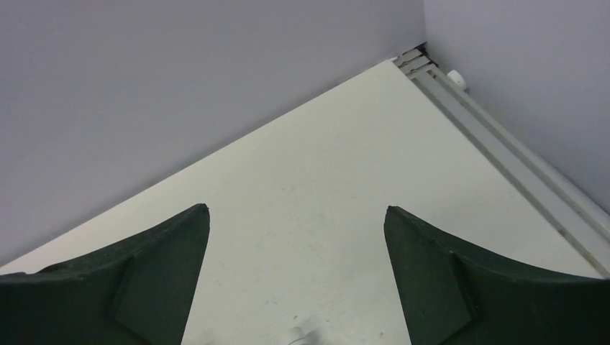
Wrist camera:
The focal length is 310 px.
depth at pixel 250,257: 46.2 centimeters.
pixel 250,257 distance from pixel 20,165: 45.3 centimeters.
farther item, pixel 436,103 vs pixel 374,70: Pixel 374,70.
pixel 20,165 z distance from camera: 54.6 centimeters.
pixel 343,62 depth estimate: 58.7 centimeters.
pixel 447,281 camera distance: 8.6 centimeters.
